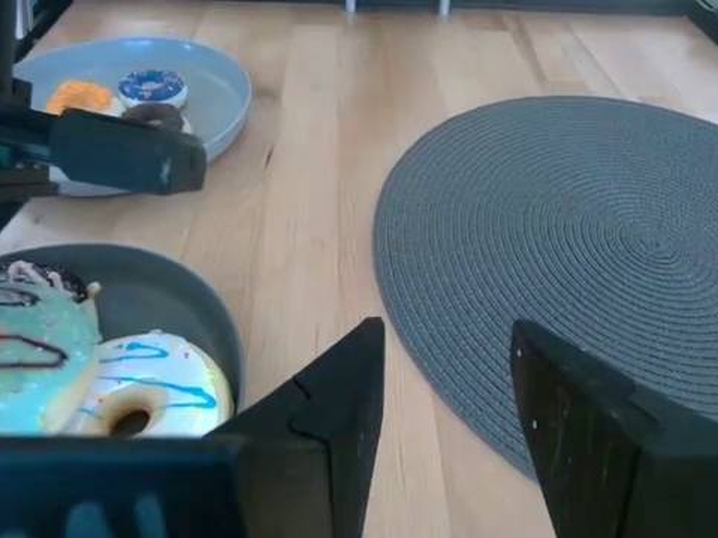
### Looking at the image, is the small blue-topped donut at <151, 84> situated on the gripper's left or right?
left

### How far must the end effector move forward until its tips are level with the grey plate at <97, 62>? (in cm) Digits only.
34.9

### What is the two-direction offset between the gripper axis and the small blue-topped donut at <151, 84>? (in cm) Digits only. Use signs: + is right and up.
-20.7, 5.7

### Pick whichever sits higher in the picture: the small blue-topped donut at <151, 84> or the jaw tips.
the small blue-topped donut at <151, 84>

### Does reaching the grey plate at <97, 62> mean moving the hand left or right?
left

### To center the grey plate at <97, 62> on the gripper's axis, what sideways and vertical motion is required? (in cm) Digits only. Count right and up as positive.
-27.1, 7.6

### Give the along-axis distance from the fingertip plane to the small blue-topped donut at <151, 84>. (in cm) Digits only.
30.7

